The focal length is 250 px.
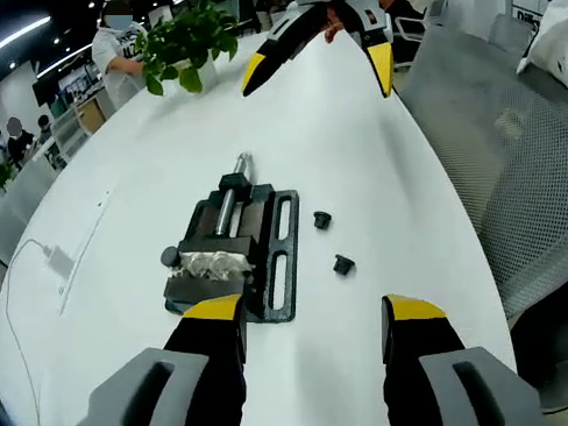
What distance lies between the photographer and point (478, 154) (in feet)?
0.742

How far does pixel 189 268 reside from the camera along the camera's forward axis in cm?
19.8

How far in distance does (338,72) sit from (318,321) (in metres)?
0.587

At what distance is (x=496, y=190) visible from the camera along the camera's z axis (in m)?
0.198

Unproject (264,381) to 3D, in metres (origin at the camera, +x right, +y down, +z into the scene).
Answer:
(-0.019, 0.139, 0.168)

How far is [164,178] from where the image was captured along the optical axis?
0.398 metres

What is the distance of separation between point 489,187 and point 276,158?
289 mm

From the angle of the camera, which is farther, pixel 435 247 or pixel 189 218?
pixel 189 218

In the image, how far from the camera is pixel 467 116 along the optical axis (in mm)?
242

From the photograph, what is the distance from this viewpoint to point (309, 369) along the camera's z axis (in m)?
0.167

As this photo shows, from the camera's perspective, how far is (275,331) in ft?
0.641

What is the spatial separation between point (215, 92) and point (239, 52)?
610 millimetres

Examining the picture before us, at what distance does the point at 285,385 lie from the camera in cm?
16.2

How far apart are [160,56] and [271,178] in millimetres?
567

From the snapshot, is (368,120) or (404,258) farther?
(368,120)

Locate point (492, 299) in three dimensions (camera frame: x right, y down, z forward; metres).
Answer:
(0.182, 0.084, 0.150)

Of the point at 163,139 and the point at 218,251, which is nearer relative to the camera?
the point at 218,251

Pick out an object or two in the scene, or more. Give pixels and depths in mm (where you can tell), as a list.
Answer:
- vise (233,248): 208 mm
- mesh chair (510,120)
